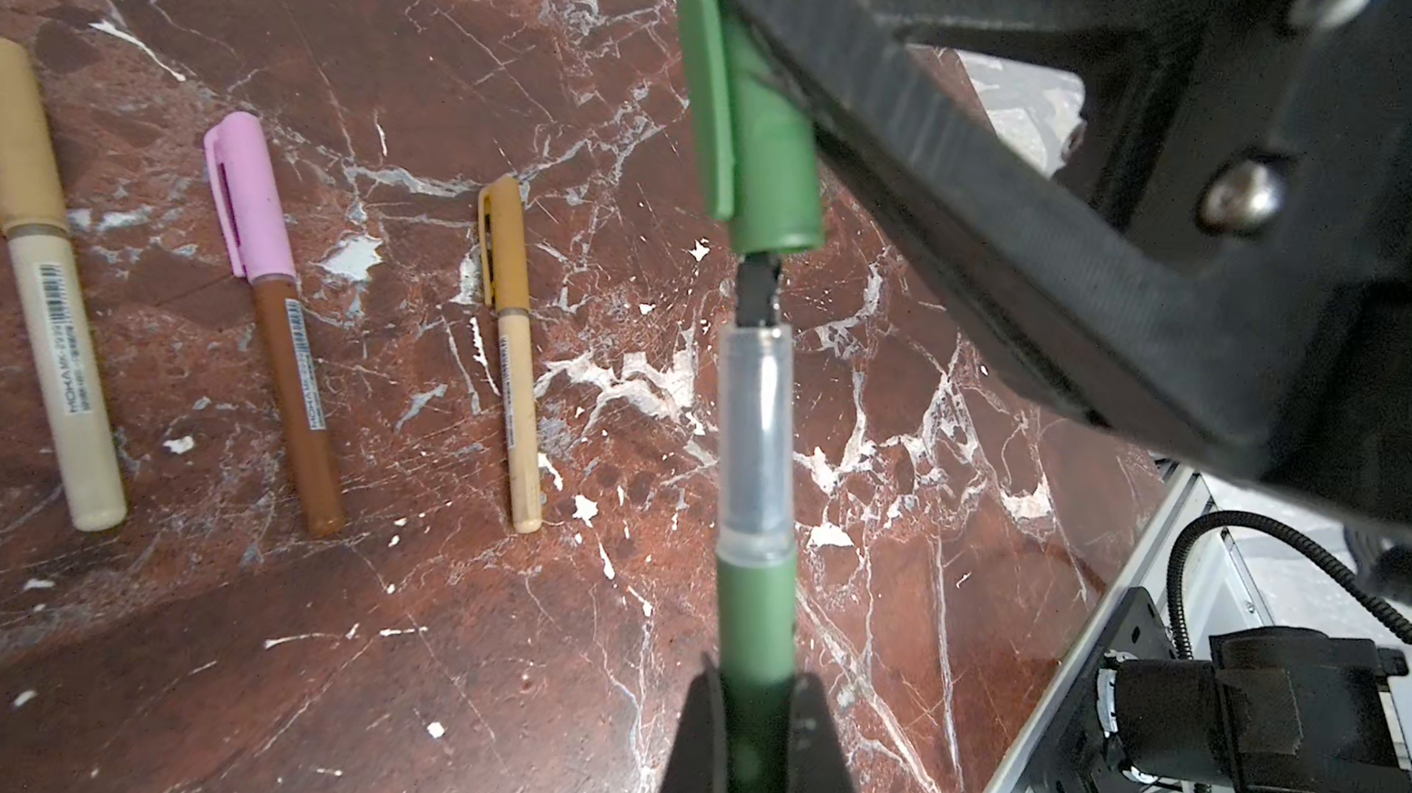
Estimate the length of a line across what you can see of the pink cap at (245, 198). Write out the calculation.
True size ≈ 5.5 cm
Edges: (226, 116), (264, 275)
Apparent size = sqrt((264 - 226)^2 + (275 - 116)^2) = 163 px
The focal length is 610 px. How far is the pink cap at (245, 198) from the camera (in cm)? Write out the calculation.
Depth = focal length * true size / apparent size = 610 * 5.5 / 163 = 20.6 cm
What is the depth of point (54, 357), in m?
0.168
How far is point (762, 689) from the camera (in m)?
0.085
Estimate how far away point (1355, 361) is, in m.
0.061
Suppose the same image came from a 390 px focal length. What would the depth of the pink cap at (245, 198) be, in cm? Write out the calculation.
Depth = focal length * true size / apparent size = 390 * 5.5 / 163 = 13.2 cm
